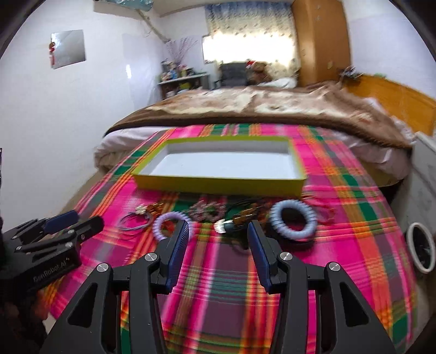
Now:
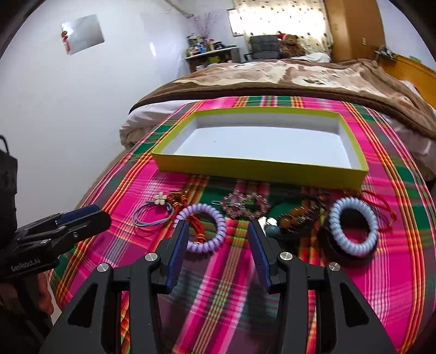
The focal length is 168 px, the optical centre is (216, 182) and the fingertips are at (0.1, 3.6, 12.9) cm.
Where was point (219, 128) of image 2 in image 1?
[187, 154]
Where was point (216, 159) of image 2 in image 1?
[185, 178]
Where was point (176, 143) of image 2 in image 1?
[152, 166]
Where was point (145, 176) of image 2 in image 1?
[125, 193]
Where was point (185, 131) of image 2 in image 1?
[159, 156]
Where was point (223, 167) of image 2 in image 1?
[190, 184]
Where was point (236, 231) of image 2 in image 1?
[200, 230]
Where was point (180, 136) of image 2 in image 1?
[154, 160]
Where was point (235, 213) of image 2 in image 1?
[199, 218]
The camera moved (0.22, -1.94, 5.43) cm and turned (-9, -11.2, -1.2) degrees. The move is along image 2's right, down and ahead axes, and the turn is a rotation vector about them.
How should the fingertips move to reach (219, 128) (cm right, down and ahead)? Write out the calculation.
Same point in image 1: (187, 154)
Lens distortion: small
Without the rotation = (187, 154) rotated by (9, 11.2, 1.2) degrees = (221, 126)
Disparity in x = 221 - 219 = 2 px, too small to triangulate
Estimated depth ≈ 30.4 cm
Right of the camera ≈ 0.5 cm
Down from the camera ≈ -10.2 cm
Offset = (right, down, depth) - fingertips = (0.5, -10.2, 30.4) - (0.1, 3.6, 12.9) = (0.4, -13.8, 17.5) cm
Is that point where the fingertips would close? no
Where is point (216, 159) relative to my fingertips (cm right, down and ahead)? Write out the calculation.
Same point in image 1: (185, 178)
Lens distortion: small
Without the rotation = (185, 178) rotated by (9, 11.2, 1.2) degrees = (218, 151)
Disparity in y = 151 - 159 = -8 px, too small to triangulate
Estimated depth ≈ 18.6 cm
Right of the camera = (x - centre x) × depth / focal length = (216 - 216) × 18.6 / 168 = 0.0 cm
Down from the camera = (y - centre y) × depth / focal length = (159 - 182) × 18.6 / 168 = -2.5 cm
Offset = (right, down, depth) - fingertips = (0.0, -2.5, 18.6) - (0.1, 3.6, 12.9) = (-0.1, -6.1, 5.7) cm
Is that point where the fingertips would close? no
